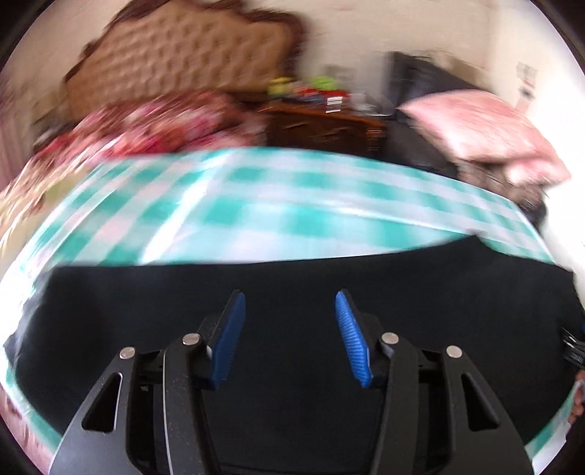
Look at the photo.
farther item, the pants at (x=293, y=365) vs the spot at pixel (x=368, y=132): spot at pixel (x=368, y=132)
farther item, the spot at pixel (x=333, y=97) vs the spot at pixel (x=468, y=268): spot at pixel (x=333, y=97)
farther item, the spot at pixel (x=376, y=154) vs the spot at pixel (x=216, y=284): spot at pixel (x=376, y=154)
